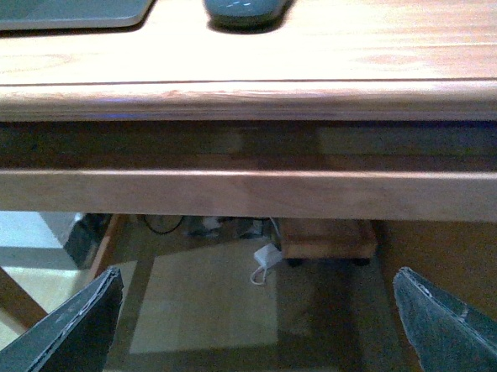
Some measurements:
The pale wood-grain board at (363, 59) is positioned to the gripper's right.
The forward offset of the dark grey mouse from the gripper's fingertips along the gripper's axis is 18.6 centimetres.
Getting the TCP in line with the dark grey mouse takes 1.0 centimetres left and 7.0 centimetres up.
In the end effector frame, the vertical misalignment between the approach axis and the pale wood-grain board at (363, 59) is 4.6 centimetres up.
